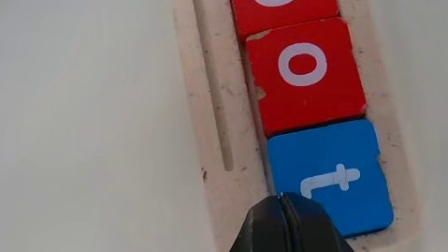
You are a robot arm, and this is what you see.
Question: Would you mind estimating how wide the red tile at <304, 69> is? Use a full sentence.
Answer: The true width of the red tile at <304, 69> is 2.9 cm.

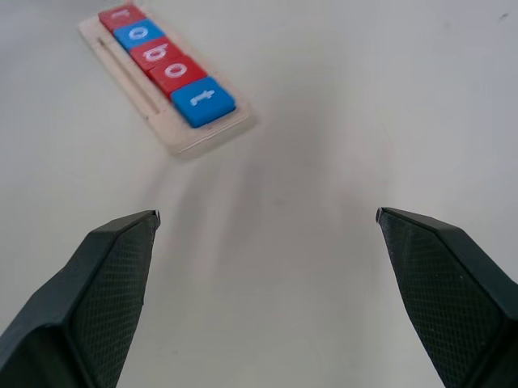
Question: Would you mind estimating how wide the blue block at <202, 101> is? Use a full sentence.
Answer: The true width of the blue block at <202, 101> is 3.0 cm.

